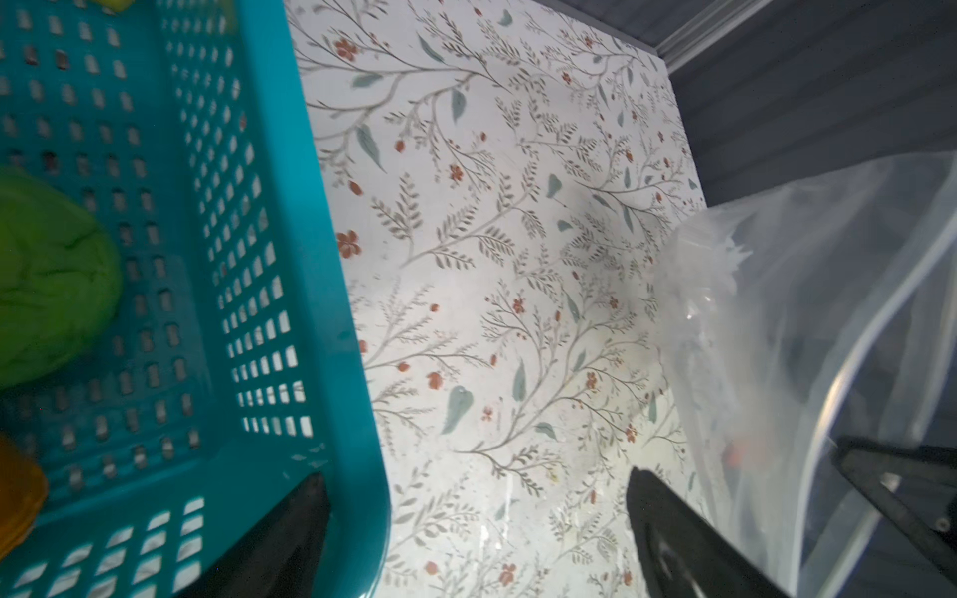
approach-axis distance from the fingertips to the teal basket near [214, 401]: 2.5 in
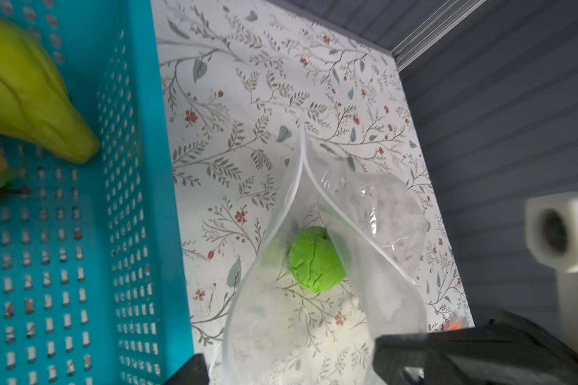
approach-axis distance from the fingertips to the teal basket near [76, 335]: 2.8 in
